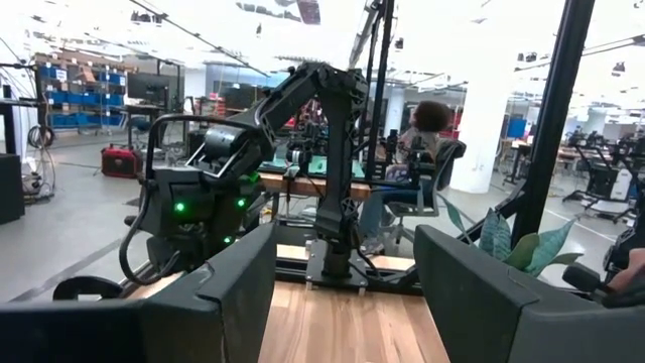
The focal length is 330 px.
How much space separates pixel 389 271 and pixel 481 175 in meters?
4.661

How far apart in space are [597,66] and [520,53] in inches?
37.04

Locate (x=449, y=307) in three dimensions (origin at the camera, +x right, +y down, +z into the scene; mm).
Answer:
(32, 31, 83)

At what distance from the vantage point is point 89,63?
4.894 metres

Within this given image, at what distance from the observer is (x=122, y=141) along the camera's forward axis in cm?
518.8

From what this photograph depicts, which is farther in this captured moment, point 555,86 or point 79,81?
point 79,81

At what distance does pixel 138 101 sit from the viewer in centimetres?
509.3

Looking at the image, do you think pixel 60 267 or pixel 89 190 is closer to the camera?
pixel 60 267

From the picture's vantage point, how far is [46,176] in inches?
136.76

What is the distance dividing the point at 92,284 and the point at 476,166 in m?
5.070

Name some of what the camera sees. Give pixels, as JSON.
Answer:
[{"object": "person", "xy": [434, 120]}]

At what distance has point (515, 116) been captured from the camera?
492.5 centimetres

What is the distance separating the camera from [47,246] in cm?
234.2

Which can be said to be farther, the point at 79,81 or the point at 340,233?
the point at 79,81

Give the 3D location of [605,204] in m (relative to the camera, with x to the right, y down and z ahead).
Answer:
(3.939, 0.284, 4.530)

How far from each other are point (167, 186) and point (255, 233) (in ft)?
1.039

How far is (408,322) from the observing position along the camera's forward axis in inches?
22.55

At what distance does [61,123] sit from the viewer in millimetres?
4869
